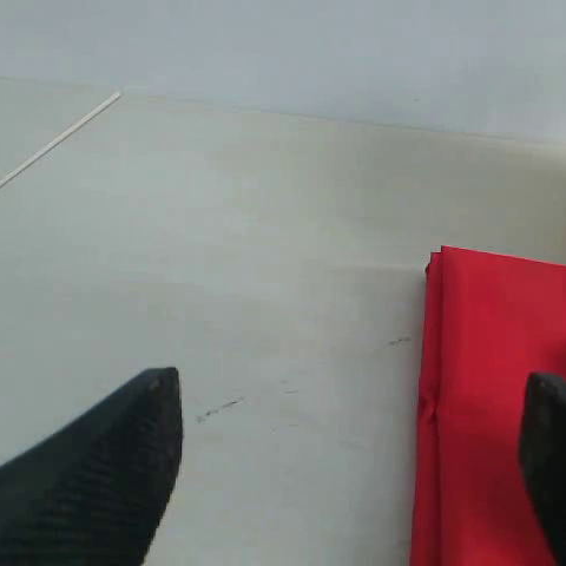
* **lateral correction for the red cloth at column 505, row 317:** right
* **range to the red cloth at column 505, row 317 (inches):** 14
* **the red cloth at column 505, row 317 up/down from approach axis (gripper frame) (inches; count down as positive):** 4
